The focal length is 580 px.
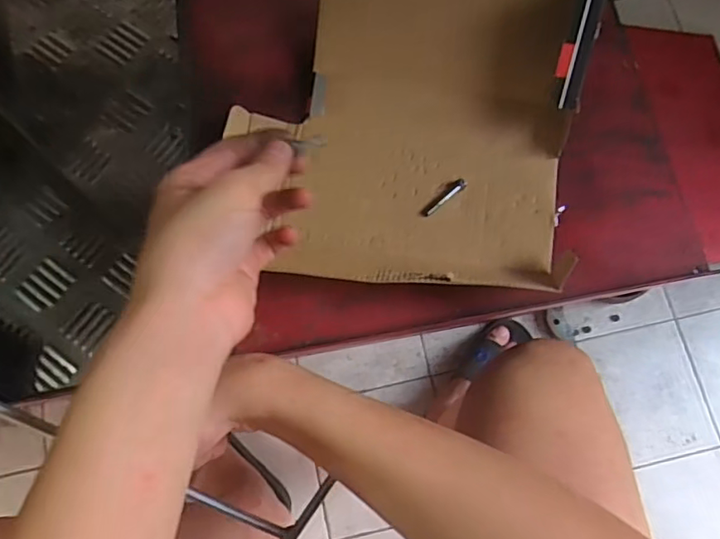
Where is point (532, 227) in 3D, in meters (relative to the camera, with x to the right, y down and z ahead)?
(0.135, -0.033, 0.448)

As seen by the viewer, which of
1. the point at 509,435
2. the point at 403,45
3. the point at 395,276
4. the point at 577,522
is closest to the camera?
the point at 577,522

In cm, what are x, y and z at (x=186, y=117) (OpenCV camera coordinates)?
(-14.6, -12.8, 49.3)

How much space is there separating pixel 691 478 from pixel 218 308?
81.2 centimetres

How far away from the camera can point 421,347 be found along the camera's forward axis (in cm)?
89.3

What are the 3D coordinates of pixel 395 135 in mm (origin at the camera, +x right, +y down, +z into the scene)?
(30, -111, 476)

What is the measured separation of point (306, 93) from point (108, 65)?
17.7 centimetres

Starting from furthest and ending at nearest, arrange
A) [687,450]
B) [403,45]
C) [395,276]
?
[687,450]
[403,45]
[395,276]

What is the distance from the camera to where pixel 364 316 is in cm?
44.4

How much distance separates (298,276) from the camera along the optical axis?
0.426 meters

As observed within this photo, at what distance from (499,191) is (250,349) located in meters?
0.231

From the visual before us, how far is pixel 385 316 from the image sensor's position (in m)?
0.444

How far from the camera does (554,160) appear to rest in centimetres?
46.1

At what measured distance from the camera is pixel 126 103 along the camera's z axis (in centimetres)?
50.1

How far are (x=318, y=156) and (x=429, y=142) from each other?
9.2 cm

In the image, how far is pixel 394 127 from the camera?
1.558 feet

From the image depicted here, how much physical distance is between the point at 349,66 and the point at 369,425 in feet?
0.972

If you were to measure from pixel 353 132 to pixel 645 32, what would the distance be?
786 mm

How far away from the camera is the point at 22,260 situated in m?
0.469

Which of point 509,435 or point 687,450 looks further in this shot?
point 687,450

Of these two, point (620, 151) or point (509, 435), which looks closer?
point (509, 435)

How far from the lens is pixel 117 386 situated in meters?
0.248

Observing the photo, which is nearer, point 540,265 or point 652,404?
point 540,265
